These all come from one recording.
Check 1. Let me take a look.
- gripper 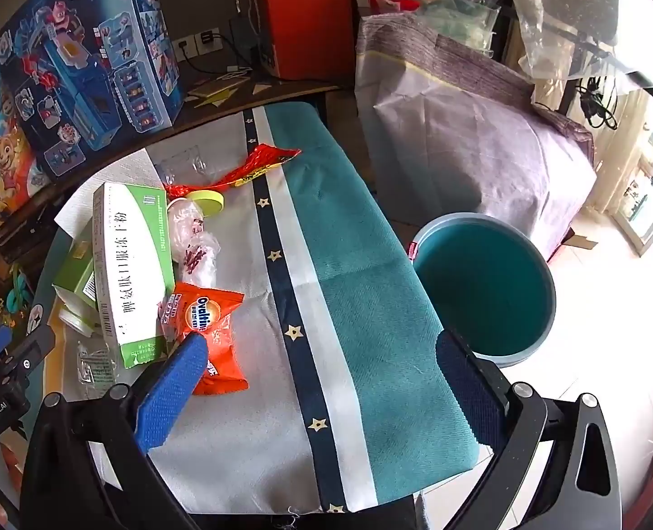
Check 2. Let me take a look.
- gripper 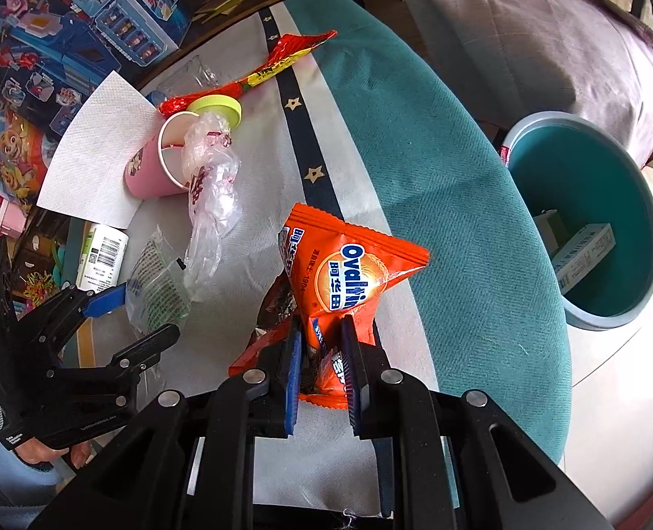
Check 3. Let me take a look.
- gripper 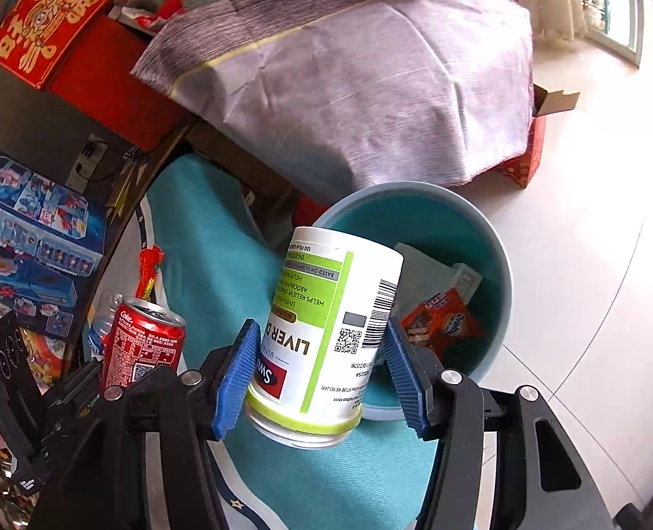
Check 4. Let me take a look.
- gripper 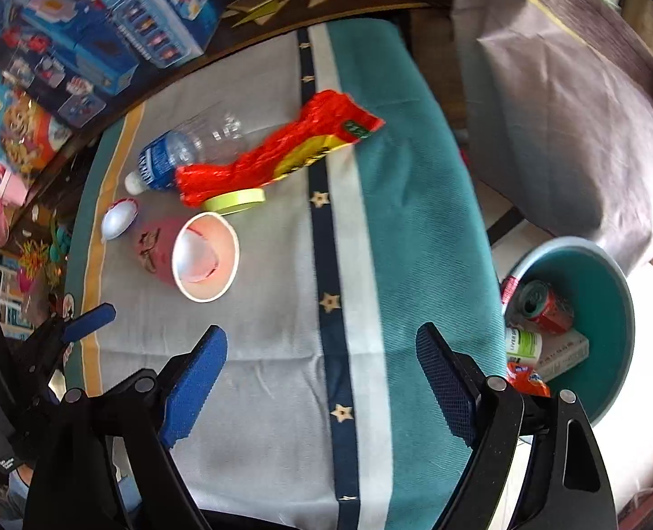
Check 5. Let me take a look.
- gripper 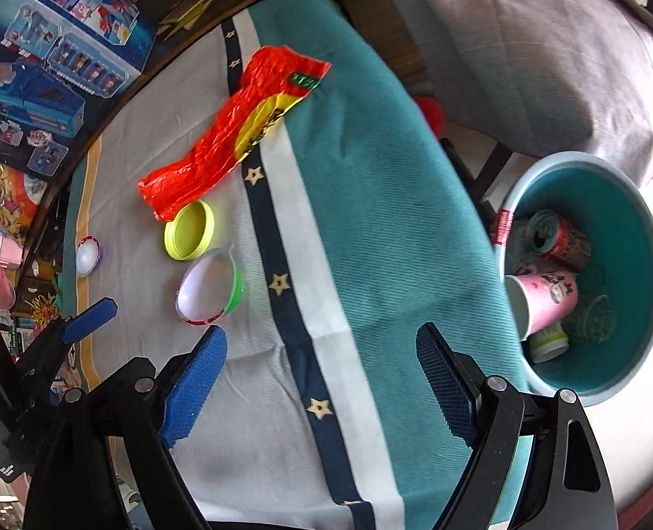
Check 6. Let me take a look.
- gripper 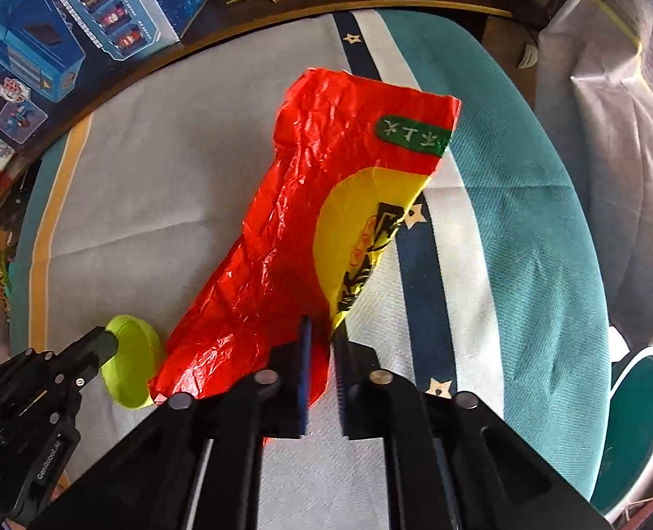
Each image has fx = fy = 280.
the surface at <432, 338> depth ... 12.3 cm
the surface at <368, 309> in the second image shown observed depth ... 11.8 cm
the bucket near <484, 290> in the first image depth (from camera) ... 44.8 cm
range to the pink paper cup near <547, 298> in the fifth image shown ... 21.2 cm
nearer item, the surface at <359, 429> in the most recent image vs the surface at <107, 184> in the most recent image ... the surface at <359, 429> in the most recent image
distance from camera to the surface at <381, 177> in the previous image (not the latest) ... 17.6 cm
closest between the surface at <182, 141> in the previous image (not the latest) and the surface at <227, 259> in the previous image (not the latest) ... the surface at <227, 259> in the previous image (not the latest)
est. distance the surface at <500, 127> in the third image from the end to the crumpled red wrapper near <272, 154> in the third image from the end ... 34.4 cm
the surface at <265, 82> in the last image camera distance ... 18.1 cm
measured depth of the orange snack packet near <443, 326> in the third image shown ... 26.7 cm
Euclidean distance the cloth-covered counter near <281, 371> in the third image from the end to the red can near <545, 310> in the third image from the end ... 32.5 cm
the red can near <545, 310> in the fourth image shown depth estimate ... 27.2 cm
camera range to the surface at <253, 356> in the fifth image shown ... 18.8 cm
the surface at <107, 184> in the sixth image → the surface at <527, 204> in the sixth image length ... 32.0 cm
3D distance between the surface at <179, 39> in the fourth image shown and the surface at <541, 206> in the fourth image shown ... 62.8 cm
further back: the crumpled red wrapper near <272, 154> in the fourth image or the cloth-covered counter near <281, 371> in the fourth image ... the crumpled red wrapper
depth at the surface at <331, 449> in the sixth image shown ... 11.6 cm
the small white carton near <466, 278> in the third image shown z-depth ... 28.8 cm
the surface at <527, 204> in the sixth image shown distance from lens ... 13.2 cm
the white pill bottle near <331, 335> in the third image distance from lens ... 9.7 cm
